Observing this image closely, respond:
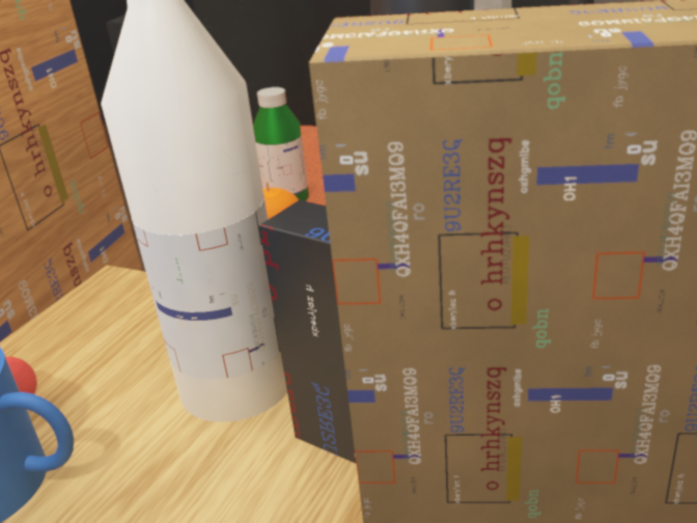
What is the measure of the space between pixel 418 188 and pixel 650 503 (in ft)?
0.529

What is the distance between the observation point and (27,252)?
1064 millimetres

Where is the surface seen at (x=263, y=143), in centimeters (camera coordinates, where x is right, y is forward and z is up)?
(-9.4, 81.7, 13.1)

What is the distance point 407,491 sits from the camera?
0.943 ft

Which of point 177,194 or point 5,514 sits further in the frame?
point 5,514

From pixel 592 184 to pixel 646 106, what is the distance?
27 mm

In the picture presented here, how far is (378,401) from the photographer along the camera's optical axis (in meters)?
0.266

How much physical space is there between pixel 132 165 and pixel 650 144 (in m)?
0.326

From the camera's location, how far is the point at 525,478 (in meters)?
0.278

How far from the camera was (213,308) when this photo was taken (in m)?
0.490

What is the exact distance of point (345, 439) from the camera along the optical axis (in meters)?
0.481

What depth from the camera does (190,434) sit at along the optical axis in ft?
1.742

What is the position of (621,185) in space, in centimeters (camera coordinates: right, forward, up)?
(8.2, 21.4, 2.3)

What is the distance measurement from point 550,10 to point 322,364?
0.916 feet

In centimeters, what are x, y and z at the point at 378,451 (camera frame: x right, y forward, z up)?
(1.1, 27.8, -7.3)

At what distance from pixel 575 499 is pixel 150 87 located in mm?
313

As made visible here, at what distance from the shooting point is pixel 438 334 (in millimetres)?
248

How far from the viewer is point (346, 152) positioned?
0.716ft

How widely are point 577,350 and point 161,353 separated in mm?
446
